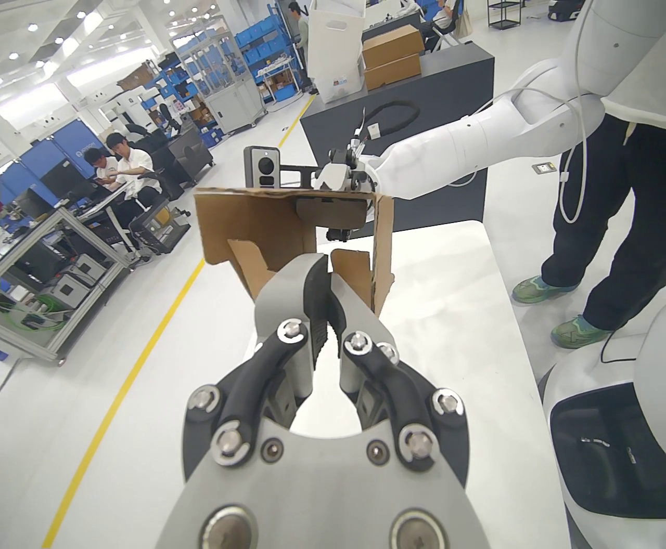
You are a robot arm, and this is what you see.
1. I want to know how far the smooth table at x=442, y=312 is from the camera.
About 514 millimetres
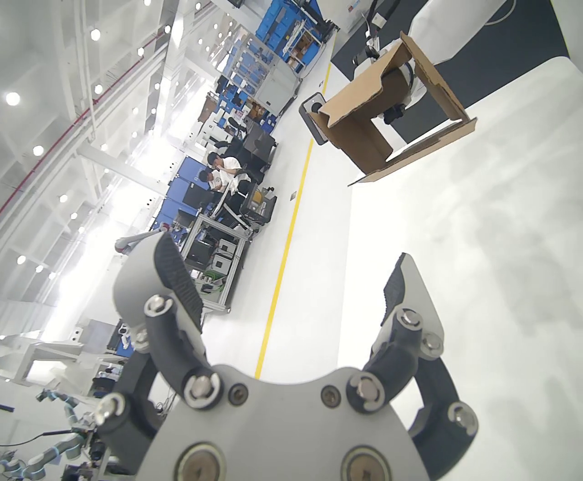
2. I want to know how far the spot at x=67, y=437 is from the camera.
About 2168 millimetres
